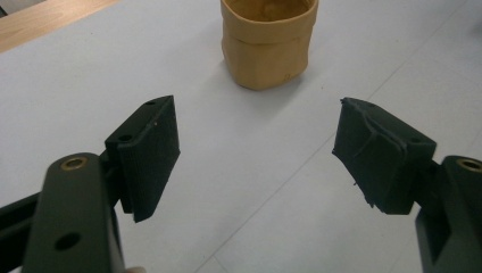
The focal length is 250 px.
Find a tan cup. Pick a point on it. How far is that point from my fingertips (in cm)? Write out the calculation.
Where the fingertips would meet: at (251, 125), depth ≈ 10.8 cm
Tan cup: at (267, 39), depth ≈ 18.8 cm
Ahead = object depth - fingertip depth = 18.8 - 10.8 = 8.0 cm
Right of the fingertips ≈ 1.6 cm
Down from the fingertips ≈ -7.0 cm
Straight-line distance = √(ahead² + right² + down²) = √(8.0² + 1.6² + (-7.0)²) = 10.7 cm
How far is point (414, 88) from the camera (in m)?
0.25
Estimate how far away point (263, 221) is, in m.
0.18
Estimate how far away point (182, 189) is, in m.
0.19
